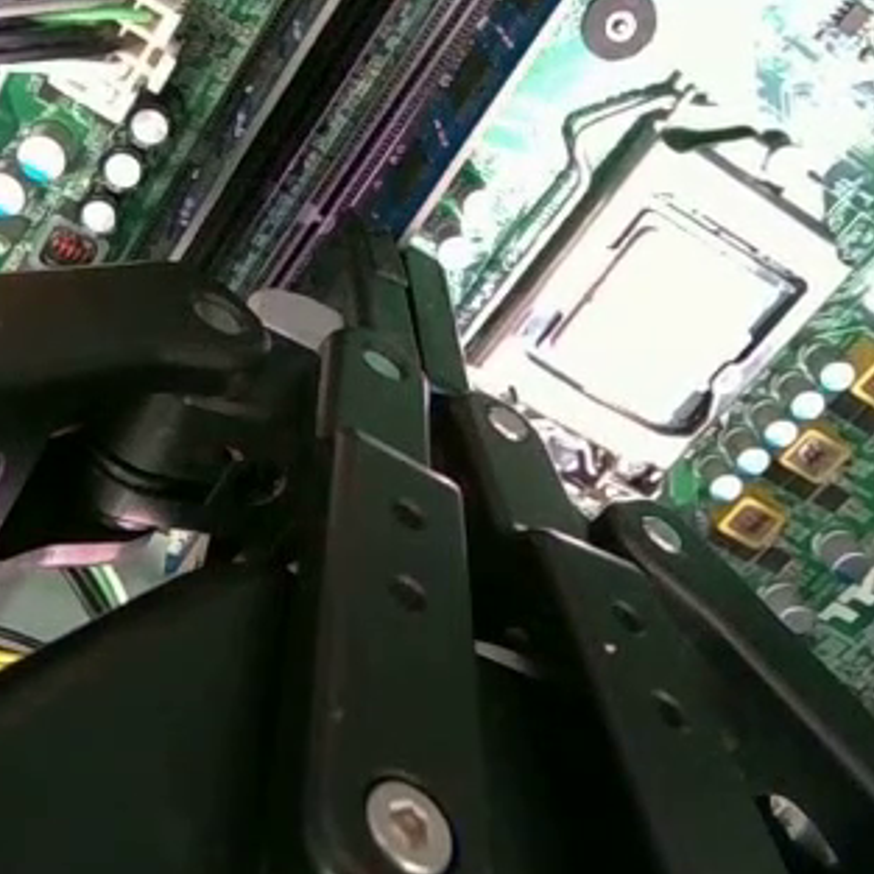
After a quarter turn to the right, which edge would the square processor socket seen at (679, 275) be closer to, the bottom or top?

bottom

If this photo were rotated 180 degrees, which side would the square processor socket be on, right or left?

left

